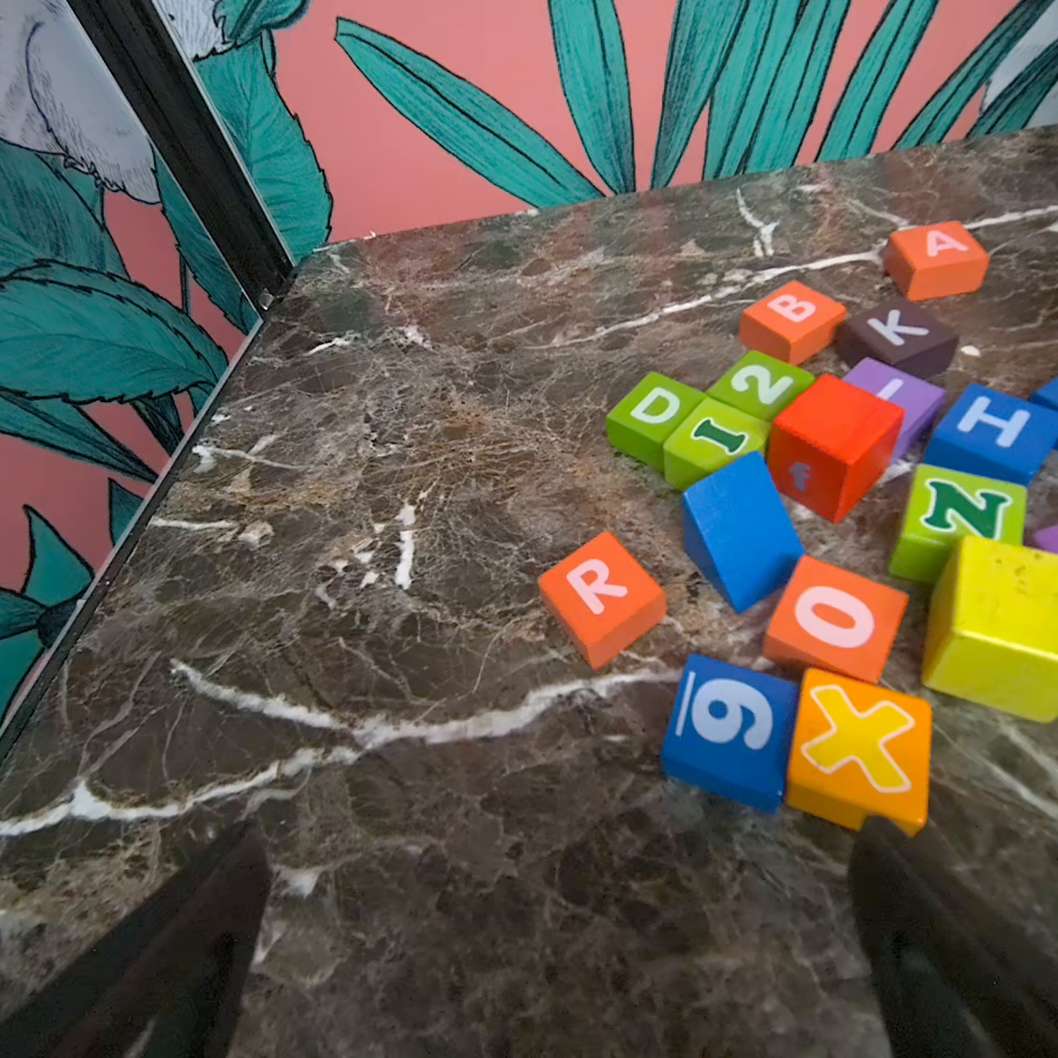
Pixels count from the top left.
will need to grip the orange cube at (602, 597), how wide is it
3 cm
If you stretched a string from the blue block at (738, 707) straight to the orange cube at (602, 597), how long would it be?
Estimated: 5 cm.
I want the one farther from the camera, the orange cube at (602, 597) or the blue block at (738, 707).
The orange cube is more distant.
